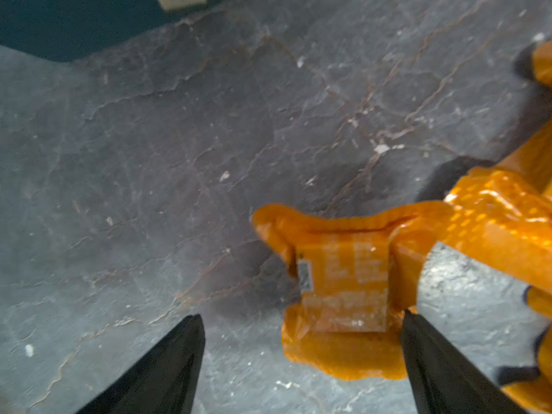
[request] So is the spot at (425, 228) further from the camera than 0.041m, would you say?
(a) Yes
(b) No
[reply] (a) Yes
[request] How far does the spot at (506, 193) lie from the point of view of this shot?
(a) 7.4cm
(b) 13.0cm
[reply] (a) 7.4cm
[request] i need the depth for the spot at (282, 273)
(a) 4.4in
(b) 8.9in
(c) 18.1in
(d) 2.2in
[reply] (a) 4.4in
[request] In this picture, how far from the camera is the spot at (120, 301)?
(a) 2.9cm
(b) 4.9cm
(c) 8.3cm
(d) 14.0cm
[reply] (d) 14.0cm
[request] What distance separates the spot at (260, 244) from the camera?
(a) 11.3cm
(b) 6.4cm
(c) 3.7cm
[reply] (a) 11.3cm
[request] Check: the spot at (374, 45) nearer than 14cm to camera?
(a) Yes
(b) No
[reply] (a) Yes
